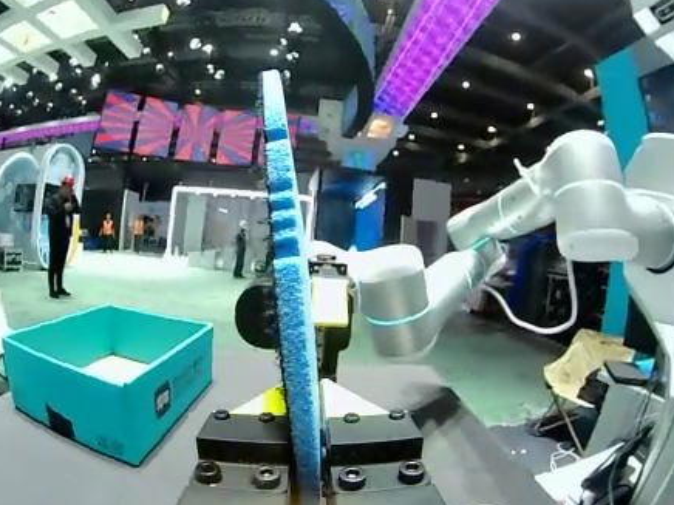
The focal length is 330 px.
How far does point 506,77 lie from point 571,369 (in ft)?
17.000

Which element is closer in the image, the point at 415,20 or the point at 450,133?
the point at 415,20

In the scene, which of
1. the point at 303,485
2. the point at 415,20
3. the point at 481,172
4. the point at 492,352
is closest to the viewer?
the point at 303,485

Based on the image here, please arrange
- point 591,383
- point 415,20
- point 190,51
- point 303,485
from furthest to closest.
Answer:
1. point 190,51
2. point 415,20
3. point 591,383
4. point 303,485

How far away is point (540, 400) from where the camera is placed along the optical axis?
2.152 meters

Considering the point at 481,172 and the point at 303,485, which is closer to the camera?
the point at 303,485

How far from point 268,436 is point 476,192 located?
758.2 centimetres

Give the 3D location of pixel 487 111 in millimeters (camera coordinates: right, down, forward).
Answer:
(3173, -2965, 5915)

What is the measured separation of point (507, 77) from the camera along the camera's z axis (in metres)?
4.761

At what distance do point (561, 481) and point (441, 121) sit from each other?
7.134 metres

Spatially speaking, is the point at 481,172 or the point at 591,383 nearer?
the point at 591,383

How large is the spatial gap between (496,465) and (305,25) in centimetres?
576.5

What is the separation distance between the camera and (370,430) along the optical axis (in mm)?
73

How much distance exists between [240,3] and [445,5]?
10.136 feet

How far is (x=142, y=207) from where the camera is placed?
20.111 ft

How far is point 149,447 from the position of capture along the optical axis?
0.373 metres

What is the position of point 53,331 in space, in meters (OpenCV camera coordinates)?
(-0.559, 0.151, 0.451)

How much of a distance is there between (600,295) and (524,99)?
155.22 inches

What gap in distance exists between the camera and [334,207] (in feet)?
21.878

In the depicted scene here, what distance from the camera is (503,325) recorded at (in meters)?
4.955

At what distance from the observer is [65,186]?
344.0 centimetres

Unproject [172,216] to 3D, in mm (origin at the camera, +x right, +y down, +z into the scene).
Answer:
(-3375, -755, 6120)

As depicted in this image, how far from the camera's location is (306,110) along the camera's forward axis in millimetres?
6515
